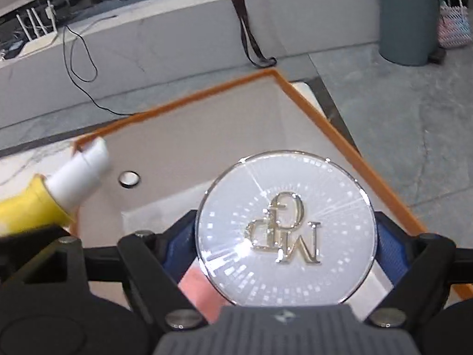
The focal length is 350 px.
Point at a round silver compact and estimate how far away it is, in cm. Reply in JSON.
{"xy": [286, 232], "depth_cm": 11.5}
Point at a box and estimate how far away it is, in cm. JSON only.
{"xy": [182, 144], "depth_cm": 34.0}
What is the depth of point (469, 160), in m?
0.892
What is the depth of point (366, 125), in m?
1.052
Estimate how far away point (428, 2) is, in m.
1.114
